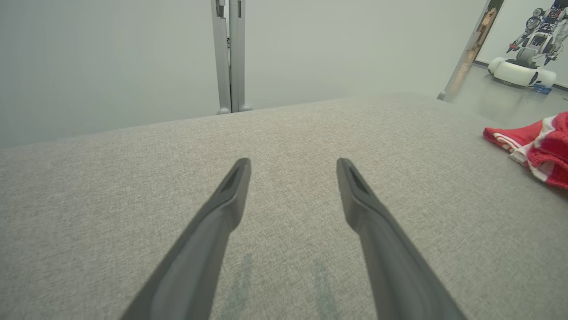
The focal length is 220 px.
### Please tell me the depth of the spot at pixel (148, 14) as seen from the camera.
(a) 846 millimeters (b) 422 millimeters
(b)

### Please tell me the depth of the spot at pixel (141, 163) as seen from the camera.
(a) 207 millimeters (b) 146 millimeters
(a)

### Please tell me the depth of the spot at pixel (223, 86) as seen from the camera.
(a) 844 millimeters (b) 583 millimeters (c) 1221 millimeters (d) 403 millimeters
(b)

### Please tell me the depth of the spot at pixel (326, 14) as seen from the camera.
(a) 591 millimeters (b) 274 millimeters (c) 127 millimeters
(a)

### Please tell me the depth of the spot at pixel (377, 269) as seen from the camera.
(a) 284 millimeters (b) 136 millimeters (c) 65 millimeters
(c)

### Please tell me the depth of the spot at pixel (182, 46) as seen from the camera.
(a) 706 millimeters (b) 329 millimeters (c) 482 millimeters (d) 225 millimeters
(c)

